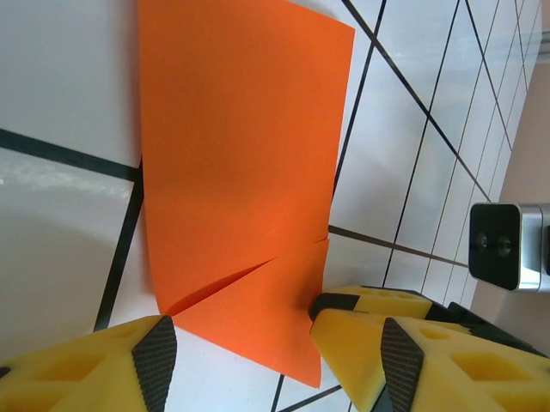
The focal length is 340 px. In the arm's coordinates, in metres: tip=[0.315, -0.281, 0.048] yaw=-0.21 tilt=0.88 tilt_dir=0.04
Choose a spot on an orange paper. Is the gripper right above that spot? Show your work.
Orange paper: pixel (241, 154)
Where the gripper would land: (199, 289)
Error right in the picture ≈ 0.021 m
Error up in the picture ≈ 0.044 m
Picture right, in the arm's axes = (cos(yaw), sin(yaw)) = (cos(-0.21), sin(-0.21)) = (0.978, -0.208)
Picture up, in the arm's axes = (-sin(yaw), cos(yaw)) = (0.208, 0.978)
Move = error right * picture right + error up * picture up = 0.021 * (0.978, -0.208) + 0.044 * (0.208, 0.978) = (0.030, 0.039) m
Goal = tip + move = (0.315, -0.281) + (0.030, 0.039) = (0.345, -0.242) m
Length of the move = sqrt(0.030^2 + 0.039^2) = 0.049 m
Lined up (within 0.02 m)? 0.049 >= 0.02, so no
